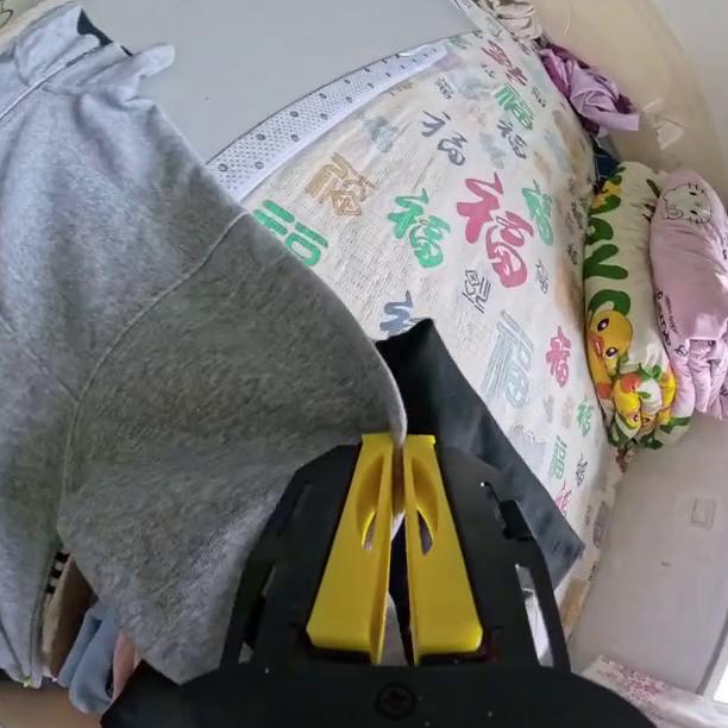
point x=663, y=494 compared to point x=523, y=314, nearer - point x=523, y=314
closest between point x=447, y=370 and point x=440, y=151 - point x=447, y=370
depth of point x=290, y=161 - 0.370 m
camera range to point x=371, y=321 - 0.407 m
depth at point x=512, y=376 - 0.582 m
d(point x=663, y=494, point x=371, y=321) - 1.319 m
